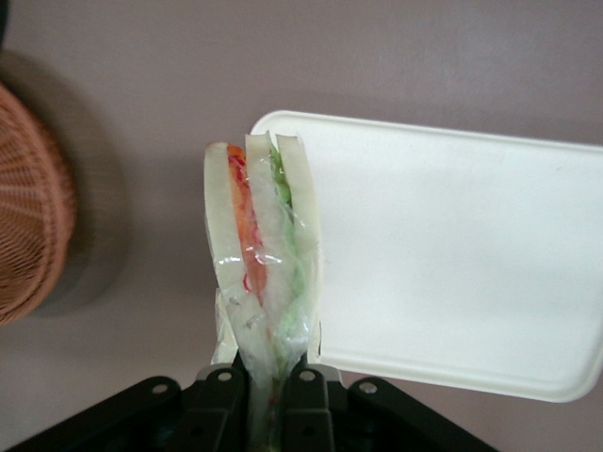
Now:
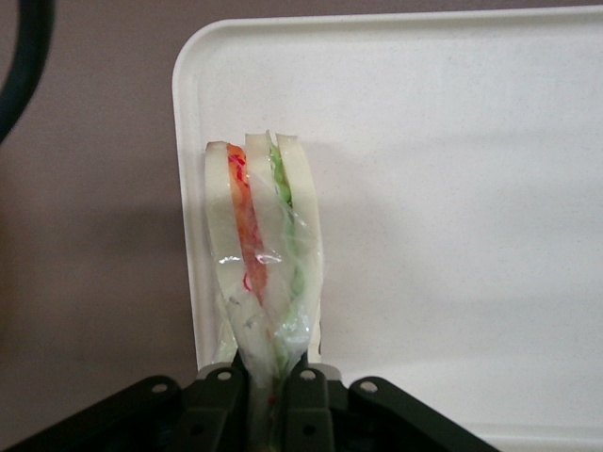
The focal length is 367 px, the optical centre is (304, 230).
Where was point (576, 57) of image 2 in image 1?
[483, 156]
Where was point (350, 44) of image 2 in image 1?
[355, 130]
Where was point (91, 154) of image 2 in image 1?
[192, 170]
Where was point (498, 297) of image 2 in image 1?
[424, 286]
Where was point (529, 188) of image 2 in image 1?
[450, 226]
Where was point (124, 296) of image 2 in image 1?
[199, 256]
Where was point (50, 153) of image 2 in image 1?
[166, 166]
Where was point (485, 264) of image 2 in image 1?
[419, 265]
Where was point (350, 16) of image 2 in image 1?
[357, 115]
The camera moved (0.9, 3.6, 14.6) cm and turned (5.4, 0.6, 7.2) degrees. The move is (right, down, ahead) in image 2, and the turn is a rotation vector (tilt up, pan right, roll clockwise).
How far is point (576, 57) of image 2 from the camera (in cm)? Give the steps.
Same point in image 1: (483, 156)
Lens distortion: small
With the camera's turn undone = (483, 156) rotated by (-5.4, -0.6, -7.2) degrees = (467, 171)
Disparity in y = 171 − 57 = 114 px
Pixels from centre = 171 − 230 = -59 px
Depth = (focal length × move down − pixels from centre × move ahead) ÷ disparity = (367 × 3.6 − (-59) × 14.6) ÷ 114 = (1321.2 − (-861.4)) ÷ 114 = 2182.6 ÷ 114 = 19.1 cm
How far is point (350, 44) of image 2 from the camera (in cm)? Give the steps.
Same point in image 1: (355, 130)
Lens distortion: small
With the camera's turn undone = (355, 130) rotated by (-5.4, -0.6, -7.2) degrees = (340, 161)
Disparity in y = 161 − 44 = 117 px
Pixels from centre = 161 − 230 = -69 px
Depth = (focal length × move down − pixels from centre × move ahead) ÷ disparity = (367 × 3.6 − (-69) × 14.6) ÷ 117 = (1321.2 − (-1007.4)) ÷ 117 = 2328.6 ÷ 117 = 19.9 cm
